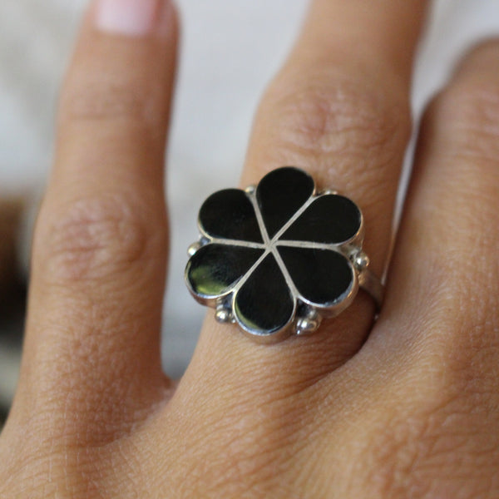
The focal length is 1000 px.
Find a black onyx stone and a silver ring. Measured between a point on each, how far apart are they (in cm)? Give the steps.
Black onyx stone: at (264, 299), depth ≈ 12.3 cm
Silver ring: at (279, 256), depth ≈ 12.6 cm
Difference across the image ≈ 0.6 cm
Depth difference = 12.6 - 12.3 = 0.3 cm
Total distance = √(difference across the image² + depth difference²) = √(0.6² + 0.3²) = 0.7 cm
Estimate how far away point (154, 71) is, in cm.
16.2
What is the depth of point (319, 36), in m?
0.15
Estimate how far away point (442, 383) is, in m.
0.12
